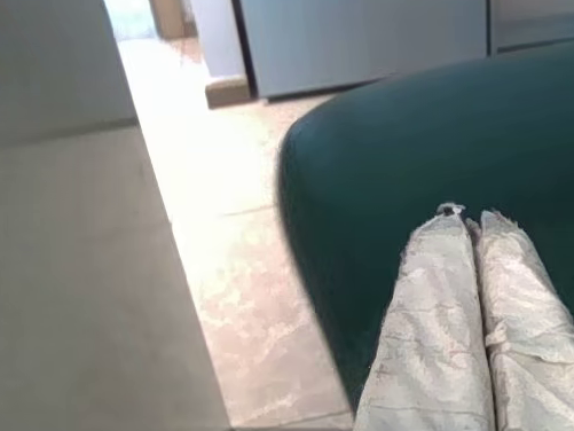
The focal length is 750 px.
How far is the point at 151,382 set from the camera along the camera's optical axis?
0.67 meters

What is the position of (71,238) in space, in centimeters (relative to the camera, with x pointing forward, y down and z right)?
(52.5, 1.7, -14.1)

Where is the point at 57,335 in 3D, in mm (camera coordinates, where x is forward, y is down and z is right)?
(460, 72, -133)

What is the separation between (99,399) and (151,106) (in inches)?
65.29

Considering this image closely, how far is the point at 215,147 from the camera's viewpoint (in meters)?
1.84

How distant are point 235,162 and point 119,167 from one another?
1.06 m

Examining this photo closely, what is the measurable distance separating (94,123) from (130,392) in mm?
226

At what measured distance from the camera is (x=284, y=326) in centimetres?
123.3

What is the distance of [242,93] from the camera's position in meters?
2.02

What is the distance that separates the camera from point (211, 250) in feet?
4.79

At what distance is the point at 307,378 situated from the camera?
111.6cm

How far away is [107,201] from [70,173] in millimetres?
91

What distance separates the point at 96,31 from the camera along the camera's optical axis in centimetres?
71.8

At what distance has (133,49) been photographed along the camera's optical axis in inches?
98.79

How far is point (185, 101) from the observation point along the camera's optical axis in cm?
210.6

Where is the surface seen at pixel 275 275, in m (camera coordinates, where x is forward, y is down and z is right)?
(1.355, 0.110, -0.016)
